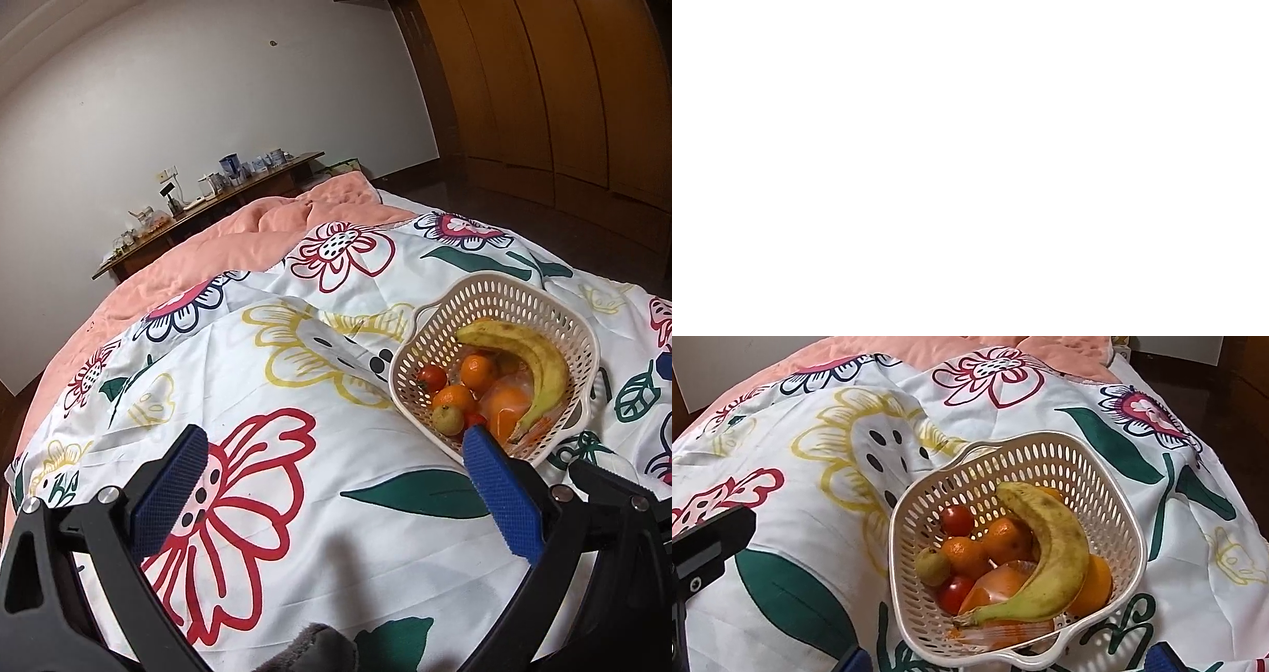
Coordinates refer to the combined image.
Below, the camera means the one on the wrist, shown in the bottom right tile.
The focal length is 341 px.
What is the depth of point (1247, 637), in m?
0.206
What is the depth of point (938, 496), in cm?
28.6
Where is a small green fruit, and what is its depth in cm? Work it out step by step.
Location: (932, 565)
Endpoints: (918, 553), (945, 580)
Size in the image = sqrt((945 - 918)^2 + (580 - 553)^2) = 38 px
True size ≈ 2.8 cm
Distance from the camera = focal length * true size / size in the image = 341 * 2.8 / 38 = 25.1 cm
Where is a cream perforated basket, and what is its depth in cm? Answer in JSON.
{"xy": [906, 584], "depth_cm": 23.7}
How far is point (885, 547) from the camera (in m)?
0.242
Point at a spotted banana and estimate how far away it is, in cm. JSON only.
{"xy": [1056, 551], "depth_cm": 21.0}
